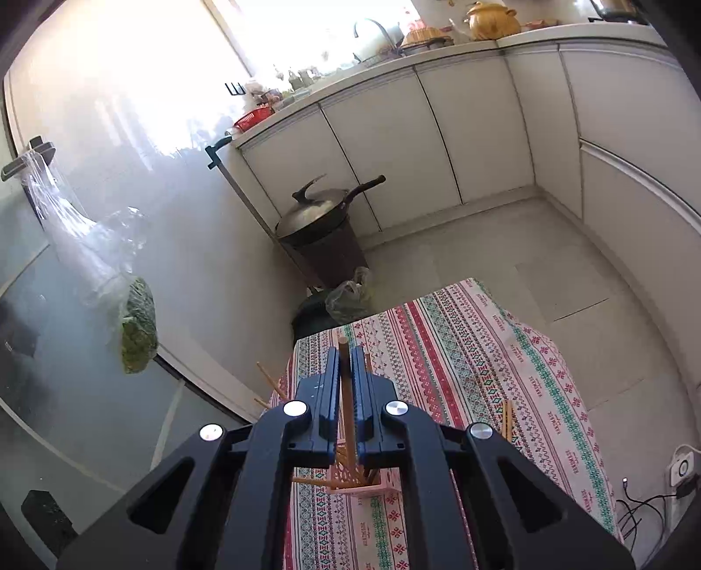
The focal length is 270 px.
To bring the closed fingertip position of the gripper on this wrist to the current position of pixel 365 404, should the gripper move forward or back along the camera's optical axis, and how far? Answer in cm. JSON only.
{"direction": "back", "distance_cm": 4.9}

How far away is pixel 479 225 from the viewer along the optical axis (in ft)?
3.625

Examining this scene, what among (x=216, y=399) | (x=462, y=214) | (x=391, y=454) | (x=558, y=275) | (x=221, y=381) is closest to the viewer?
(x=391, y=454)

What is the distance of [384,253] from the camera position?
128.2 centimetres

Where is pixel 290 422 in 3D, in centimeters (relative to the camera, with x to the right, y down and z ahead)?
(-1.6, 3.8, 7.1)

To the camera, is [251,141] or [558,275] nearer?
[558,275]

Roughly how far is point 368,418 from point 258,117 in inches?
50.99

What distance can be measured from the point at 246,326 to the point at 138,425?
20.42 inches

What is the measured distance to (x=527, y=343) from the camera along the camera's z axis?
0.391 metres

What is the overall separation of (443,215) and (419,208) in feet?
0.407

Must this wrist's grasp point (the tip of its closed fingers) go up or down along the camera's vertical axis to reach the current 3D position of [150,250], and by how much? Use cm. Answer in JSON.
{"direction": "up", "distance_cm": 13.3}

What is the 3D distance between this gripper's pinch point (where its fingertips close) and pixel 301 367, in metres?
0.501

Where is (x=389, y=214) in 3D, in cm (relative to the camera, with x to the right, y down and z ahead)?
(20.1, -34.6, 119.4)

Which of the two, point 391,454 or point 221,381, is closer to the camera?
point 391,454

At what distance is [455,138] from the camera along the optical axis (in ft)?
3.025

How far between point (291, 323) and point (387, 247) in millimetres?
587

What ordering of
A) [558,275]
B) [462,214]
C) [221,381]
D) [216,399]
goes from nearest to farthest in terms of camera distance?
1. [216,399]
2. [221,381]
3. [558,275]
4. [462,214]

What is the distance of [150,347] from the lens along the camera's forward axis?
30.5cm

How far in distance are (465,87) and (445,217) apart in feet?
2.041

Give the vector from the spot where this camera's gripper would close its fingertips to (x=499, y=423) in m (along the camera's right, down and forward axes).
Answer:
(0.229, 0.164, 0.192)

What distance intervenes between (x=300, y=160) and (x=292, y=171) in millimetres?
61

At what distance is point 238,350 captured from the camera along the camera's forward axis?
0.748m

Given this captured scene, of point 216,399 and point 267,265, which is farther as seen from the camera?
point 267,265

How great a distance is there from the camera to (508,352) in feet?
1.287

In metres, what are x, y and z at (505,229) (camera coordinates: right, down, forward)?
(0.692, -0.259, 1.005)

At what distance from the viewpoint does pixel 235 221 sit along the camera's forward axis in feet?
2.970

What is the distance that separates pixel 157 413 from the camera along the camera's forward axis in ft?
1.183
